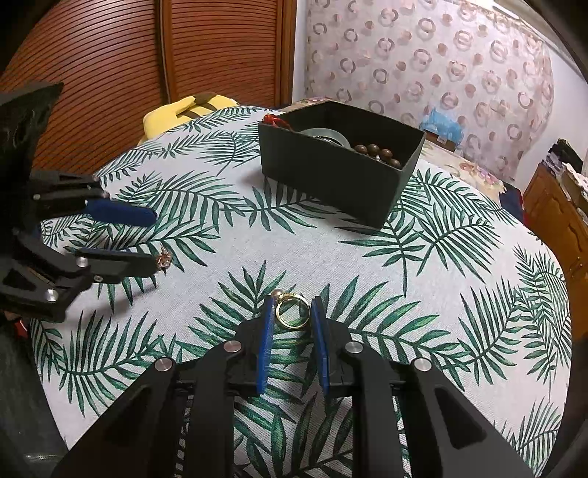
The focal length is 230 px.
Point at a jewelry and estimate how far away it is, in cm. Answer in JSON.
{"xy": [289, 296], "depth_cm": 13.2}
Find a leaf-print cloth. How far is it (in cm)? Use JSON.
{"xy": [454, 284], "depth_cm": 13.9}
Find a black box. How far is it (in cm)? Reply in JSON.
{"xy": [344, 178], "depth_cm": 16.0}
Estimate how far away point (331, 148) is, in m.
0.15
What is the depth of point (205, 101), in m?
0.59
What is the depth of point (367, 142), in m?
0.24
